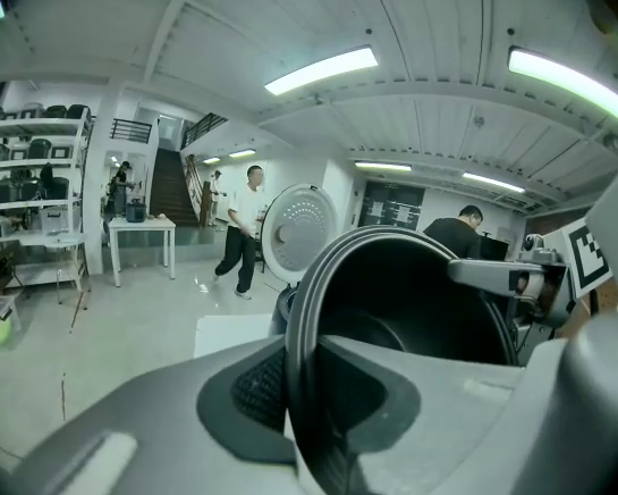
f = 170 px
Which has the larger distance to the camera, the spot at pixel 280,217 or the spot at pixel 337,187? The spot at pixel 337,187.
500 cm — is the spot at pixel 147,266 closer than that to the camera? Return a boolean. True
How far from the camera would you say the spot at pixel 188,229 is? 371 cm.
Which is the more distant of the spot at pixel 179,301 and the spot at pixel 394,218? The spot at pixel 394,218.
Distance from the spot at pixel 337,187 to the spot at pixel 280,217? 394 cm.
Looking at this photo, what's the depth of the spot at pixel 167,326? 120 cm.
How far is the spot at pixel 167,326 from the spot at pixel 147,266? 151 cm.
